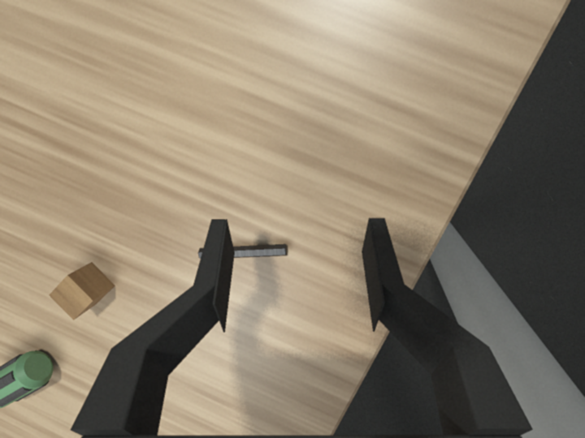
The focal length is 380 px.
Taking depth into account, what's the distance between the point at (523, 54) and the cube located at (81, 290) in inches? Tell me briefly. Approximately 9.1 in.
What's the distance between the point at (409, 371) and the point at (348, 272) in inches? Tell me briefly. Best guess: 47.4 in.
distance from camera to the cube located at (81, 290) in inches? Tell me briefly. The cube located at (81, 290) sits about 7.9 in away.
The point at (409, 371) vs the point at (348, 272), which is nearer the lens? Tell me briefly. The point at (348, 272), it seems.
closer to camera: the point at (200, 247) or the point at (523, 54)? Tell me briefly. The point at (523, 54) is closest.
Please report the distance between the lens and the point at (574, 240). I need it in inches. Tell me briefly. 41.1 in from the camera.
